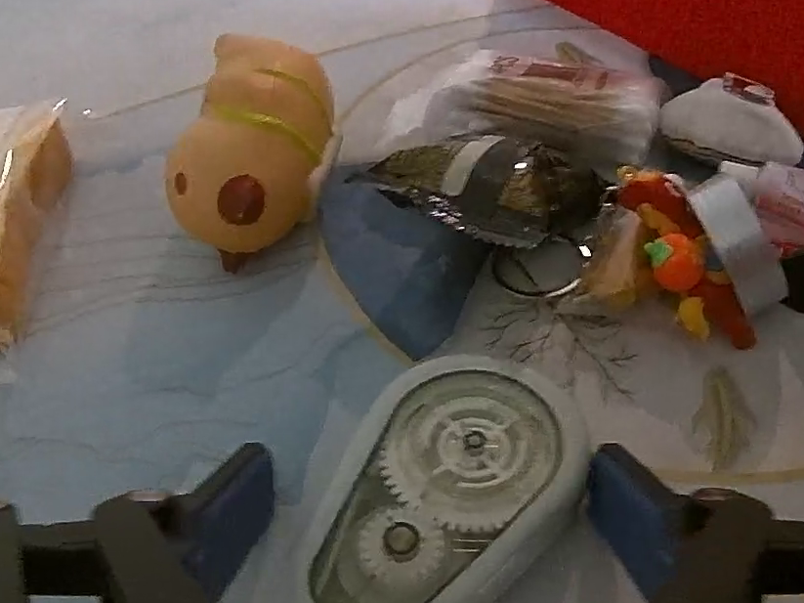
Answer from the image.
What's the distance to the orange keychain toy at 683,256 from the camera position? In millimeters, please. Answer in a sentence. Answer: From where the picture was taken, the orange keychain toy at 683,256 is about 185 millimeters away.
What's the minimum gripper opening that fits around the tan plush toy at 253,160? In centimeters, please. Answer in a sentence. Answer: The span of the tan plush toy at 253,160 from edge to edge is 4.2 centimeters.
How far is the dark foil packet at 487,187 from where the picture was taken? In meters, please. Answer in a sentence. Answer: Relative to the camera, the dark foil packet at 487,187 sits at a depth of 0.189 meters.
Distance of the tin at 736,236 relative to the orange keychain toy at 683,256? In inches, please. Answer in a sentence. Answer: The orange keychain toy at 683,256 and the tin at 736,236 are 0.7 inches apart.
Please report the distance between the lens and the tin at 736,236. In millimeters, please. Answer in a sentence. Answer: The tin at 736,236 lies at roughly 185 millimeters from the camera.
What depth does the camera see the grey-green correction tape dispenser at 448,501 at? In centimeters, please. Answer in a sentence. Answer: The depth of the grey-green correction tape dispenser at 448,501 is 14.6 centimeters.
